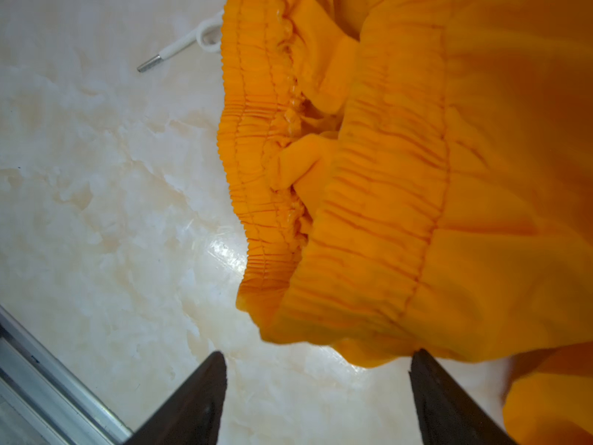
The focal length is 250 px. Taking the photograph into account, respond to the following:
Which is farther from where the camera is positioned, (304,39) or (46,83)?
(46,83)

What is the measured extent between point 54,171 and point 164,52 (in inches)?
4.70

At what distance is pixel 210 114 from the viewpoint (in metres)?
0.171

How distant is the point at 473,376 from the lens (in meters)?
0.145

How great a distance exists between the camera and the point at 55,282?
0.209m

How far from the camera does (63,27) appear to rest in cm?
19.1

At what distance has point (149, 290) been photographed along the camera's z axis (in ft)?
0.628

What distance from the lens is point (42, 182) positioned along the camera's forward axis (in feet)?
0.672

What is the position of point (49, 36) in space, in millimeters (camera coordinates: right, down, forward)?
(-176, -125, 194)

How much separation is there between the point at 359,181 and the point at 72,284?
0.772 ft

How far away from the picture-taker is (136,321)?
196 millimetres

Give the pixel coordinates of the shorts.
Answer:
(463,193)

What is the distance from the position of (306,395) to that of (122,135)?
0.698ft

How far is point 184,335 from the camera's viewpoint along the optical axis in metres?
0.188

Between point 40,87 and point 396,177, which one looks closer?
point 396,177

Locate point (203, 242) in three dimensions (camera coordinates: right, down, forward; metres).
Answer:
(-0.064, 0.013, 0.179)

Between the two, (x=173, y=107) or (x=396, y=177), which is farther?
(x=173, y=107)

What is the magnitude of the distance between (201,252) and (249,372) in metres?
0.086
